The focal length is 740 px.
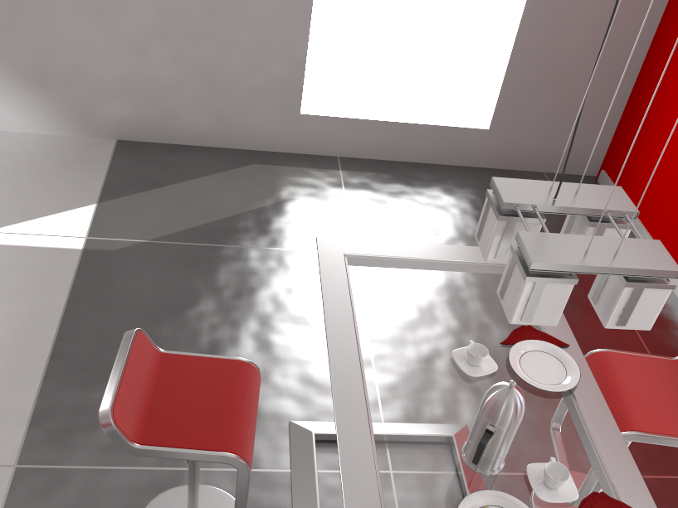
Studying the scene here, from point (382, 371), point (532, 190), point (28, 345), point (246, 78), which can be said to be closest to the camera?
point (532, 190)

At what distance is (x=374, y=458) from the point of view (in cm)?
186

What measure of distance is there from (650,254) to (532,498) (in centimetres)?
73

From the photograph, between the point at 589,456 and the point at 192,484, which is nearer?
the point at 589,456

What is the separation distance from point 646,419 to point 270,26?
3.17 metres

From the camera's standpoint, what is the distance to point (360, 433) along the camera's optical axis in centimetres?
191

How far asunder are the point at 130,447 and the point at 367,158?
3.38 meters

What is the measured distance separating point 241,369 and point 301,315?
53.6 inches

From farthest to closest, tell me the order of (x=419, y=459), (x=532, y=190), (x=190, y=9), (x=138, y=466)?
(x=190, y=9) > (x=138, y=466) > (x=419, y=459) > (x=532, y=190)

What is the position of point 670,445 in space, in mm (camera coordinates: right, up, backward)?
(1092, -631, -2428)

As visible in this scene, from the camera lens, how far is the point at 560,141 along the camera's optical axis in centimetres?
518

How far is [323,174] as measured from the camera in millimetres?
4884

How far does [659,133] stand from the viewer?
464 cm

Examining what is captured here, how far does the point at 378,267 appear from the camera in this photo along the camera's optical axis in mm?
2494

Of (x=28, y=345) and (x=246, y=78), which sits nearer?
(x=28, y=345)

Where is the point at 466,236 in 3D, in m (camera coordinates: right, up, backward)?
(0.78, 0.11, -4.53)

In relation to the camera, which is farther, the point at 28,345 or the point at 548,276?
the point at 28,345

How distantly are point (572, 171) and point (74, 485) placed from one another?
400 centimetres

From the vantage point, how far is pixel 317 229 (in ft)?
14.3

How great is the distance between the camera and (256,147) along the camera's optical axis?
197 inches

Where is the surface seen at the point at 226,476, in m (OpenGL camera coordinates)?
(-0.45, -0.89, -2.92)

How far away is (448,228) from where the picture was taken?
4572mm

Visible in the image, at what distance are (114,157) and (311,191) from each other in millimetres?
1280
